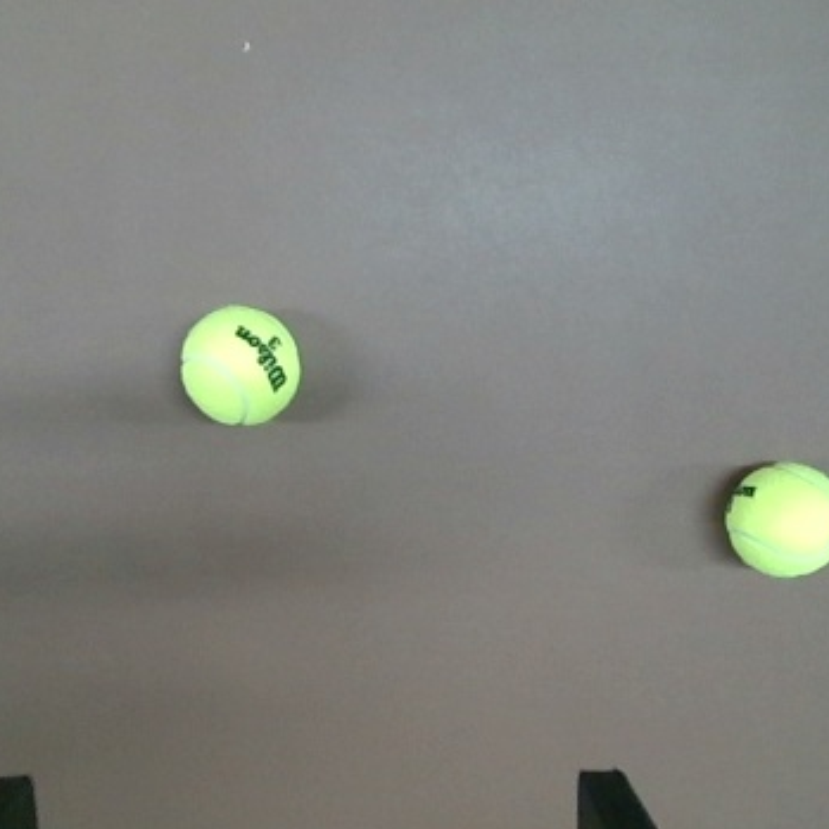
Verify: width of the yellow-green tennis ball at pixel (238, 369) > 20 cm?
no
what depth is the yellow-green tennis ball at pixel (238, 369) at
50.4 cm
